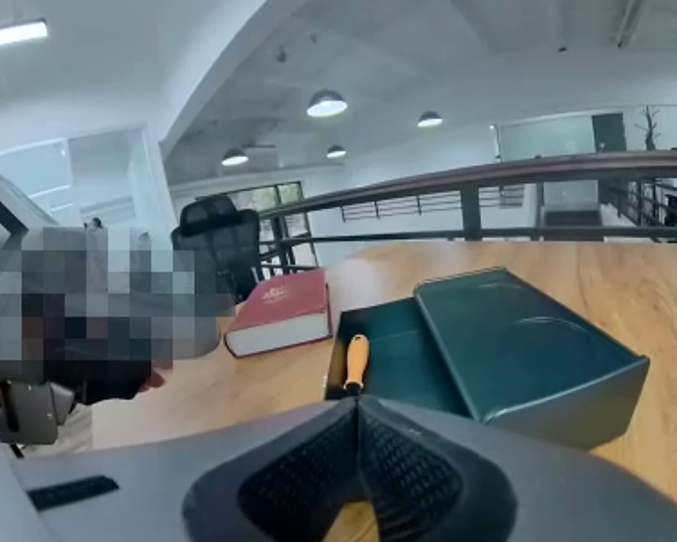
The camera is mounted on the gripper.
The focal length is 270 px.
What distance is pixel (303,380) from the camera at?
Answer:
35 cm from the camera.
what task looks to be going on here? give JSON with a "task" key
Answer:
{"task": "handling a screwdriver and a green box with its lid partly off, exact step unclear"}
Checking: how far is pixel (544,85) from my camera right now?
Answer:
359 cm, roughly.
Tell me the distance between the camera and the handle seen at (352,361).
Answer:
Roughly 32 cm.
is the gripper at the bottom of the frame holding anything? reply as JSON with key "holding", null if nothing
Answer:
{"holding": null}
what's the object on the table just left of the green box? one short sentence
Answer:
It's a thick red hardcover book.
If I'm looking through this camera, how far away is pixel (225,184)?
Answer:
526 cm, roughly.
